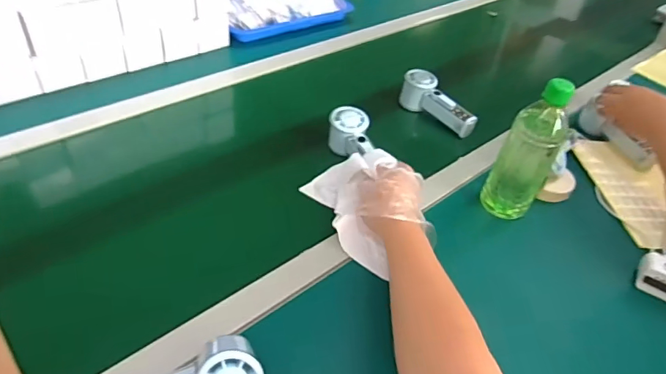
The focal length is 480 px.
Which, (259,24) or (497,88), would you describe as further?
(497,88)

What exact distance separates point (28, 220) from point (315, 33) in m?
0.705

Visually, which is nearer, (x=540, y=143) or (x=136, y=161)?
(x=540, y=143)

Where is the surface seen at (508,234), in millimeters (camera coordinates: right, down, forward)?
(262, 72, 720)

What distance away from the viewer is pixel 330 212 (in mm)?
649

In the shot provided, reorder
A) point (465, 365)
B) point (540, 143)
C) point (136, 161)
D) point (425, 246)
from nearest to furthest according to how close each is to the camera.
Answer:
point (465, 365)
point (425, 246)
point (540, 143)
point (136, 161)

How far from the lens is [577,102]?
96.9 centimetres

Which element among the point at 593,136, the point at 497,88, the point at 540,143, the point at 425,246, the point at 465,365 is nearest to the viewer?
the point at 465,365

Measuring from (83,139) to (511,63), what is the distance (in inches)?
48.49

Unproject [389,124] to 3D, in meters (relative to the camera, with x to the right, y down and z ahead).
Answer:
(0.106, -0.117, 0.906)

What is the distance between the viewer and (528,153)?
1.991 ft

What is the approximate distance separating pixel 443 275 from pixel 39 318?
0.432 metres

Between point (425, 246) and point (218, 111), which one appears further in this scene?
point (218, 111)

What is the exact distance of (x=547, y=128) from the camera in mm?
594

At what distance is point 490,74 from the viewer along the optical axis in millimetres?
1542

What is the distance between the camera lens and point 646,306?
0.612 metres

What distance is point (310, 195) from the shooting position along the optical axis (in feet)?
2.223

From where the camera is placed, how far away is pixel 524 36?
1.454 m

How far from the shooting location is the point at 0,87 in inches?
28.67

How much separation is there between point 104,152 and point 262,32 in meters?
0.403

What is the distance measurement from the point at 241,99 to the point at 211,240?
0.532 metres

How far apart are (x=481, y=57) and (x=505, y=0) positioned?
0.179 m

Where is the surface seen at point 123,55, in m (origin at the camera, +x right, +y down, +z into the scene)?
(-0.371, -0.232, 0.843)
